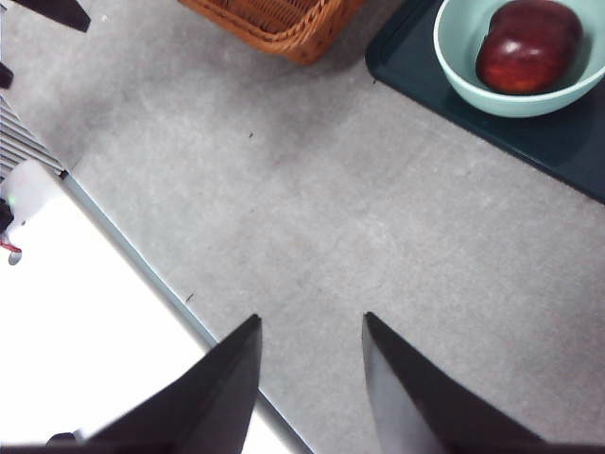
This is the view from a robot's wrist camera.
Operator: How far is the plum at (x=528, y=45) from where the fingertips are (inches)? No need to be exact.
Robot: 10 inches.
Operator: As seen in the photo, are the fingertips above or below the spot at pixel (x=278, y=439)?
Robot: Above.
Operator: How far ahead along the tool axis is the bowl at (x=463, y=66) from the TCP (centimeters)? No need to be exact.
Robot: 24 centimeters.
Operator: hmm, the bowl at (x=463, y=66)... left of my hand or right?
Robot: Right.
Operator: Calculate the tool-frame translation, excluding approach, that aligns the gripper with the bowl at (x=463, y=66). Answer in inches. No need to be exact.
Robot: 5 inches to the right; 3 inches up.
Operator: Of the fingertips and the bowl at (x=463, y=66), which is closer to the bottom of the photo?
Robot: The fingertips.
